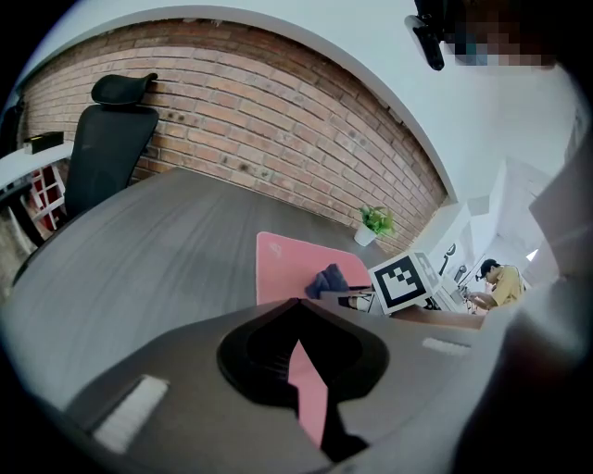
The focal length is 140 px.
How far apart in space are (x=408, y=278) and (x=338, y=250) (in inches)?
14.60

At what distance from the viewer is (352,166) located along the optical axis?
0.649 meters

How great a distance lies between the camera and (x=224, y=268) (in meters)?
0.238

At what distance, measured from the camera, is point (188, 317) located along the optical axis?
0.143 m

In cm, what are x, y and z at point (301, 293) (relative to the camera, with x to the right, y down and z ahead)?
(0.6, 12.3, 27.2)

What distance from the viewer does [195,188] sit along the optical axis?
41.0 centimetres

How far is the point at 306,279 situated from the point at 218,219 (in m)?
0.272

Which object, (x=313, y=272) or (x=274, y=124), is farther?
(x=274, y=124)

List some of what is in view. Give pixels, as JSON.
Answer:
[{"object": "black office chair", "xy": [107, 149]}]

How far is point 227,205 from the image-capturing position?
41.6cm

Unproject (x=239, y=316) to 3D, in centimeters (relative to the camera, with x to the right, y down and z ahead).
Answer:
(-3.4, 4.8, 7.0)

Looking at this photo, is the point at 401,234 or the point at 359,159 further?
the point at 401,234

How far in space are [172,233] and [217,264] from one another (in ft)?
0.402

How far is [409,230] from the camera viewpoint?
1.020 m

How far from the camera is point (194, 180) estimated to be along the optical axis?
448 millimetres

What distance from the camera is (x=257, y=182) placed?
61.2 cm

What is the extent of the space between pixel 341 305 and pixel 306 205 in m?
0.576

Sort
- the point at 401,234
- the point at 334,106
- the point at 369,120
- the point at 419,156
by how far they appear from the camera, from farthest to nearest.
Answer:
the point at 401,234, the point at 419,156, the point at 369,120, the point at 334,106
